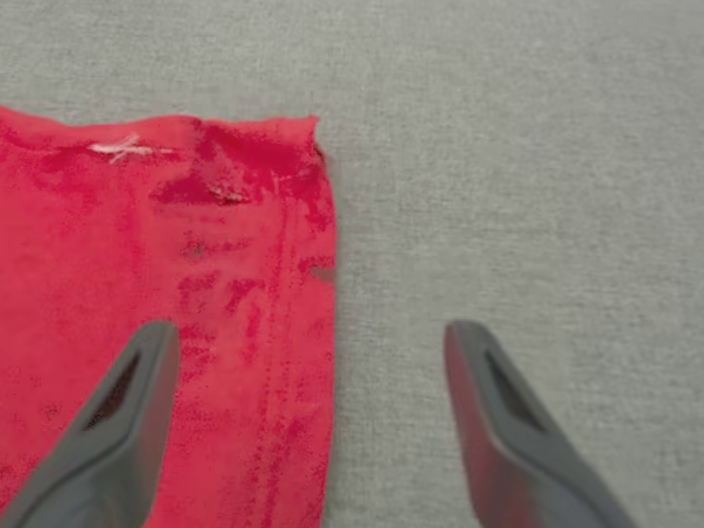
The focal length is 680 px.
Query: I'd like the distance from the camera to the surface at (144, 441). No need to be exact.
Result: roughly 83 mm
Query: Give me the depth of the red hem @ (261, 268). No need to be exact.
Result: roughly 195 mm
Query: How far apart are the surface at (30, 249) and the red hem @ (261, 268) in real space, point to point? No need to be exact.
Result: roughly 71 mm
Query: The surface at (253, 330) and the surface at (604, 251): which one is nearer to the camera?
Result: the surface at (253, 330)
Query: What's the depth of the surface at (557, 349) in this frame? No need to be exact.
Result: roughly 196 mm
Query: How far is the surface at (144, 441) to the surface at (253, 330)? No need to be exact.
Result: roughly 100 mm
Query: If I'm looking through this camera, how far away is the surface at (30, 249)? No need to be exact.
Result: roughly 194 mm
